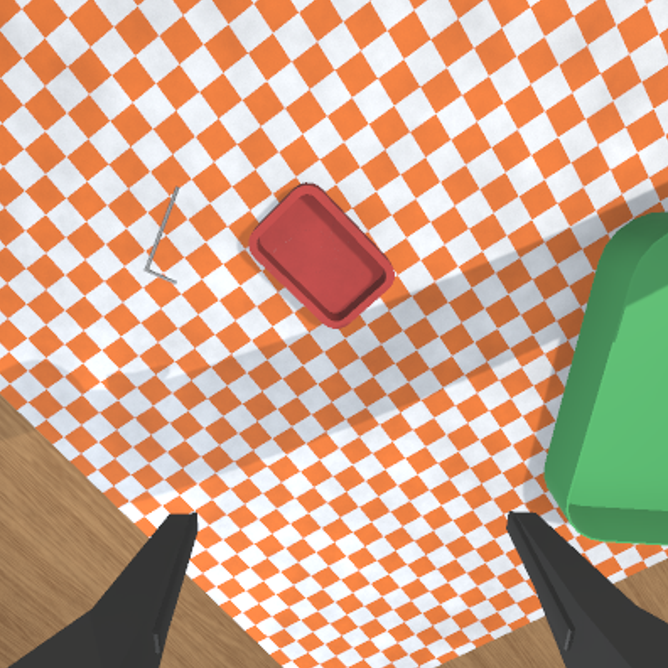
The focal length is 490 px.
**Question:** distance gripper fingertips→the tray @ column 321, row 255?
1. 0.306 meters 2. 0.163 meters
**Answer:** 1. 0.306 meters

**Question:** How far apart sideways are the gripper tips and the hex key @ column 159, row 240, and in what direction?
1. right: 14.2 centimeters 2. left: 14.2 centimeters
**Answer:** 2. left: 14.2 centimeters

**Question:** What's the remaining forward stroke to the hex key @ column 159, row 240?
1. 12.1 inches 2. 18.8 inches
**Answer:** 1. 12.1 inches

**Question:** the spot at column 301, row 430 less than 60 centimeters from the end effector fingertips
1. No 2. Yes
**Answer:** 2. Yes

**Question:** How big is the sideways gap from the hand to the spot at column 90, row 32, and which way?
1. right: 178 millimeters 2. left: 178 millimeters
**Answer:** 2. left: 178 millimeters

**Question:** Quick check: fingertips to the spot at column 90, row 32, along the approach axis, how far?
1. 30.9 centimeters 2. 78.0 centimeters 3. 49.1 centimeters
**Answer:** 1. 30.9 centimeters

